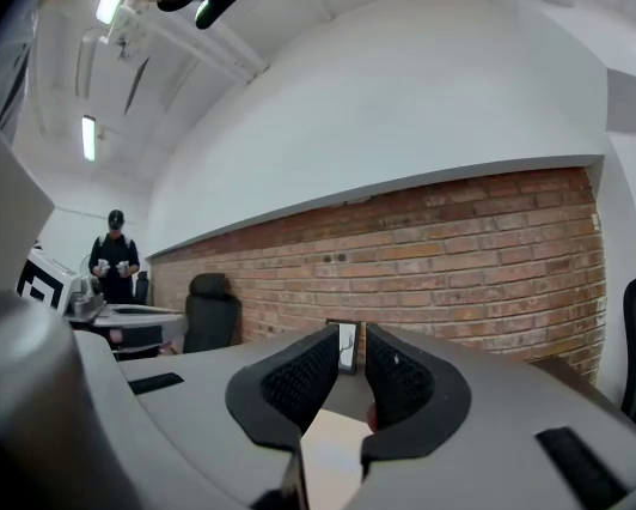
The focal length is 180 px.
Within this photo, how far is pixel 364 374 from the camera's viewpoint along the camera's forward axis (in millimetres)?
595

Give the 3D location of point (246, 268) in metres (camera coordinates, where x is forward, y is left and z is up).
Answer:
(1.114, 0.443, -0.089)

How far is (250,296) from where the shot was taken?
108.2 centimetres

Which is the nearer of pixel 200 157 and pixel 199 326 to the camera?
pixel 199 326

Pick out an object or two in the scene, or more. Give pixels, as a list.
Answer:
- folder (329, 460)
- person (114, 254)

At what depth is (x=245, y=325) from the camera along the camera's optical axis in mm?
1104

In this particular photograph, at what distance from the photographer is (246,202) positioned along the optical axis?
929mm

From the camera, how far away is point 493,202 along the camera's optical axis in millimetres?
422

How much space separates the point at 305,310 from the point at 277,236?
1.347 feet

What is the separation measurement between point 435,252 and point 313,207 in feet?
1.706

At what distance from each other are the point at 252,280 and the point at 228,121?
4.399 feet

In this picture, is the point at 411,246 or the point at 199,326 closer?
the point at 411,246

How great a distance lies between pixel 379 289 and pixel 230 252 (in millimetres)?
1046

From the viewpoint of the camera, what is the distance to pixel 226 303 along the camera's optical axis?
3.700ft

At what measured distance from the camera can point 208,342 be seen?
106.2 cm

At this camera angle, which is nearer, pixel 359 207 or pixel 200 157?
pixel 359 207

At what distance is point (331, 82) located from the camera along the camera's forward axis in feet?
2.192

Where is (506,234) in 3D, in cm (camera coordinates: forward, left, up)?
(39.9, -61.3, 5.6)
